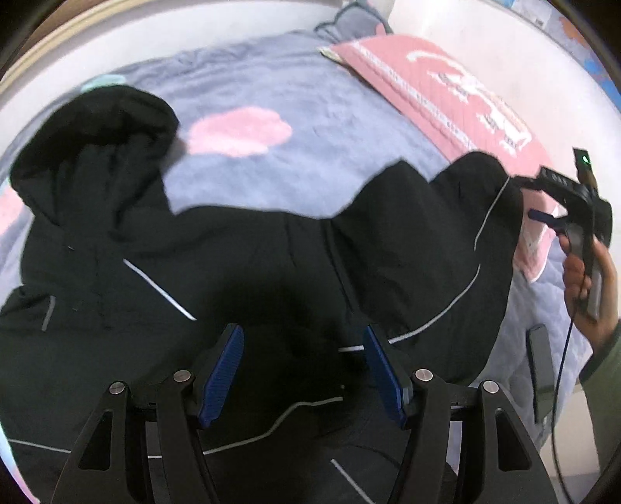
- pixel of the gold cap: Gold cap not visible
- pink pillow position in the image: (438, 89)
- pixel of the black hooded jacket: (248, 264)
- depth to the grey-blue bedspread near (294, 81): 395 mm
